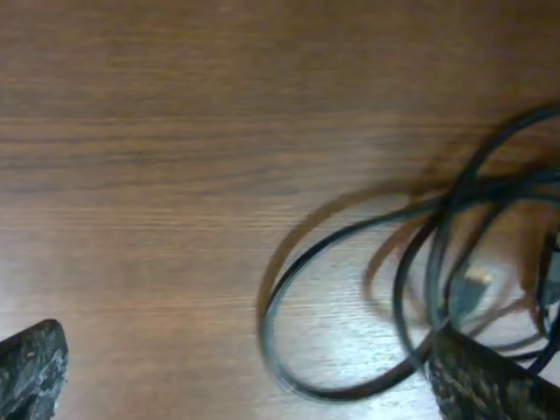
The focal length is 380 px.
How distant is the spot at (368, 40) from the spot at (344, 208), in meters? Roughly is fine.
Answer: 0.08
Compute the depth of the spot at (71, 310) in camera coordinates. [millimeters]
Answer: 179
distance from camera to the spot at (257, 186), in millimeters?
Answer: 182
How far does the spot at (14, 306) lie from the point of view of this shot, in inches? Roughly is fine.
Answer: 7
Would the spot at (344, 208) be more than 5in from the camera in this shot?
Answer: yes
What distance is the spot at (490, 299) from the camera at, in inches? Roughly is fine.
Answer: 10
